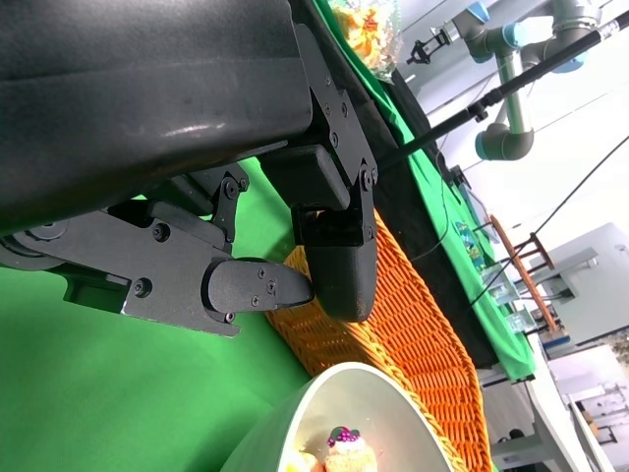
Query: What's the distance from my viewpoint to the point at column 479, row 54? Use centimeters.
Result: around 116.4 cm
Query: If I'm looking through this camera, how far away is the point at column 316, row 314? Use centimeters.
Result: around 29.5 cm
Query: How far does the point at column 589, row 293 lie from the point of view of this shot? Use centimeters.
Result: around 120.6 cm
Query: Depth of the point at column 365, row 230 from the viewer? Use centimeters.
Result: around 14.7 cm
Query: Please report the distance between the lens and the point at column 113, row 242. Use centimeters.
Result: around 8.9 cm
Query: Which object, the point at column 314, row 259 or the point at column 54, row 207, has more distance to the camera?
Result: the point at column 314, row 259
